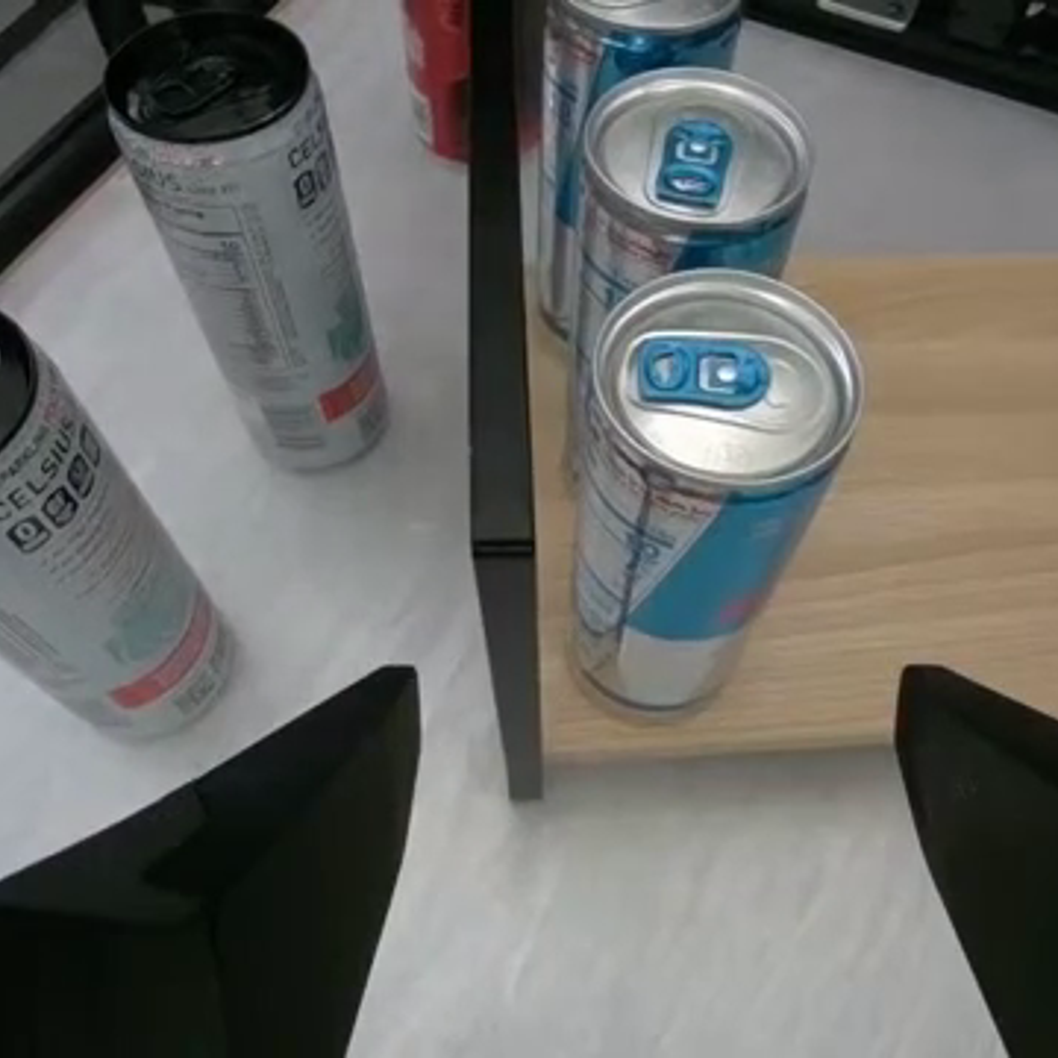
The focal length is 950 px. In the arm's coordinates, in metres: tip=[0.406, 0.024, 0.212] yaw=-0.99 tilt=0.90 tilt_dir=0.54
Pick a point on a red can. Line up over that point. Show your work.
Red can: at (442, 74)
Going straight down, the gripper lands at: (561, 966)
Gap right in the image ~ -0.056 m
Gap up in the image ~ 0.354 m
Image right, in the arm's axes = (cos(yaw), sin(yaw)) = (cos(-0.99), sin(-0.99)) = (0.549, -0.836)
Image up, in the arm's axes = (-sin(yaw), cos(yaw)) = (0.836, 0.549)
Move = gap right * image right + gap up * image up = -0.056 * (0.549, -0.836) + 0.354 * (0.836, 0.549) = (0.265, 0.241) m
Target = tip + move = (0.406, 0.024) + (0.265, 0.241) = (0.671, 0.265) m
Length of the move = sqrt(0.265**2 + 0.241**2) = 0.358 m
Lined up already (within 0.02 m)? 0.358 >= 0.02, so no
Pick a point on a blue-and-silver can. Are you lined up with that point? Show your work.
Blue-and-silver can: at (727, 371)
Going straight down, the gripper lands at: (561, 966)
Gap right in the image ~ 0.023 m
Gap up in the image ~ 0.081 m
Image right, in the arm's axes = (cos(yaw), sin(yaw)) = (cos(-0.99), sin(-0.99)) = (0.549, -0.836)
Image up, in the arm's axes = (-sin(yaw), cos(yaw)) = (0.836, 0.549)
Move = gap right * image right + gap up * image up = 0.023 * (0.549, -0.836) + 0.081 * (0.836, 0.549) = (0.080, 0.025) m
Target = tip + move = (0.406, 0.024) + (0.080, 0.025) = (0.486, 0.049) m
Length of the move = sqrt(0.080**2 + 0.025**2) = 0.084 m
Lined up (within 0.02 m)? 0.084 >= 0.02, so no
